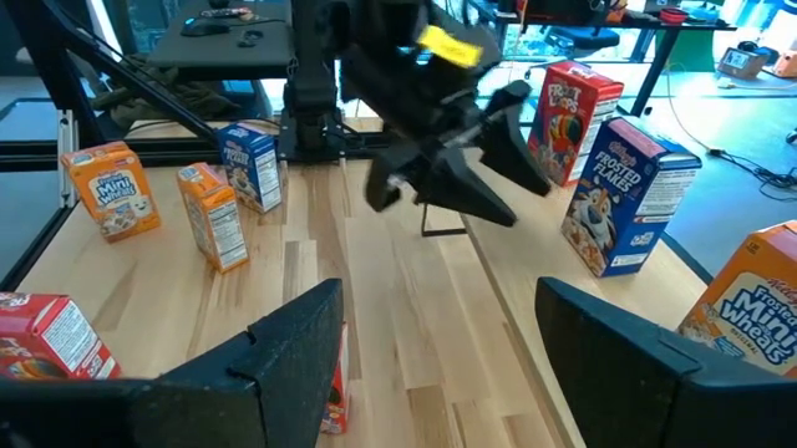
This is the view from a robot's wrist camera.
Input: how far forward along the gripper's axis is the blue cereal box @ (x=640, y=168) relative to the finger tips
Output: 205mm
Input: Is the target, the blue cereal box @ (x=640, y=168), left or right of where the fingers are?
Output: right
